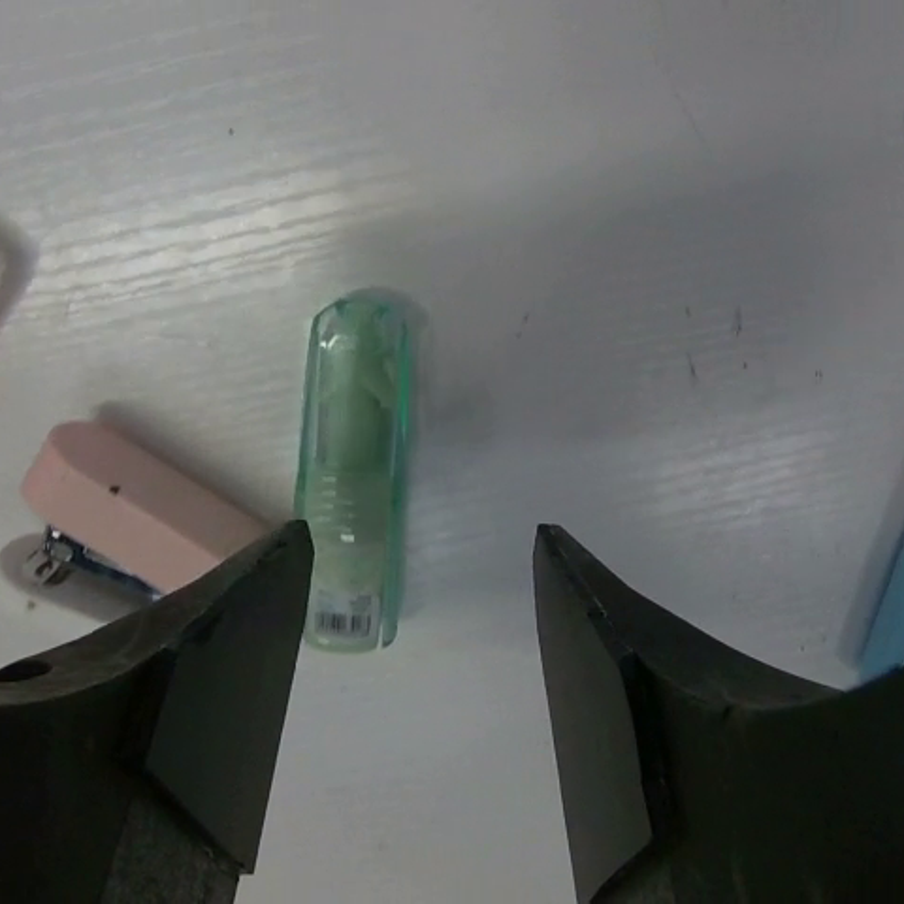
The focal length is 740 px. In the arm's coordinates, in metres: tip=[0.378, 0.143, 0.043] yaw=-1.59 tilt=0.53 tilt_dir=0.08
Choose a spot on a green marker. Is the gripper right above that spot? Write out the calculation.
Green marker: pixel (358, 366)
Spot straight below the gripper: (430, 489)
Error right in the picture: about -0.014 m
Error up in the picture: about 0.032 m
Picture right, in the arm's axes = (cos(yaw), sin(yaw)) = (cos(-1.59), sin(-1.59)) = (-0.019, -1.000)
Picture up, in the arm's axes = (-sin(yaw), cos(yaw)) = (1.000, -0.019)
Move = error right * picture right + error up * picture up = -0.014 * (-0.019, -1.000) + 0.032 * (1.000, -0.019) = (0.032, 0.013) m
Goal = tip + move = (0.378, 0.143) + (0.032, 0.013) = (0.410, 0.156) m
Length of the move = sqrt(0.032^2 + 0.013^2) = 0.035 m
Lined up (within 0.02 m)? 0.035 >= 0.02, so no
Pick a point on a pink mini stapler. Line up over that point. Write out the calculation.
Pink mini stapler: pixel (136, 526)
Spot straight below the gripper: (430, 489)
Error right in the picture: about -0.059 m
Error up in the picture: about 0.001 m
Picture right, in the arm's axes = (cos(yaw), sin(yaw)) = (cos(-1.59), sin(-1.59)) = (-0.019, -1.000)
Picture up, in the arm's axes = (-sin(yaw), cos(yaw)) = (1.000, -0.019)
Move = error right * picture right + error up * picture up = -0.059 * (-0.019, -1.000) + 0.001 * (1.000, -0.019) = (0.002, 0.059) m
Goal = tip + move = (0.378, 0.143) + (0.002, 0.059) = (0.380, 0.202) m
Length of the move = sqrt(0.002^2 + 0.059^2) = 0.059 m
Already lined up (within 0.02 m)? 0.059 >= 0.02, so no
